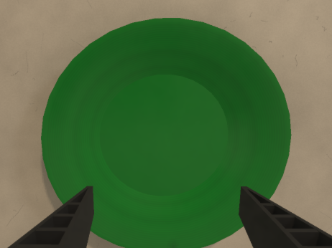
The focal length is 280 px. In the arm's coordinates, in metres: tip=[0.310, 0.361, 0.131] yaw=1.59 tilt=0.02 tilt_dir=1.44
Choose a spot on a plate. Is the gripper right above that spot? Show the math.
Plate: pixel (166, 133)
Going straight down, the gripper lands at: (156, 142)
Offset right in the picture: about 0.007 m
Offset up in the picture: about 0.007 m
Picture right, in the arm's axes = (cos(yaw), sin(yaw)) = (cos(1.59), sin(1.59)) = (-0.019, 1.000)
Picture up, in the arm's axes = (-sin(yaw), cos(yaw)) = (-1.000, -0.019)
Move = offset right * picture right + offset up * picture up = 0.007 * (-0.019, 1.000) + 0.007 * (-1.000, -0.019) = (-0.007, 0.007) m
Target = tip + move = (0.310, 0.361) + (-0.007, 0.007) = (0.303, 0.368) m
Distance to move = sqrt((-0.007)^2 + 0.007^2) = 0.010 m
Lined up (within 0.02 m)? 0.010 < 0.02, so yes
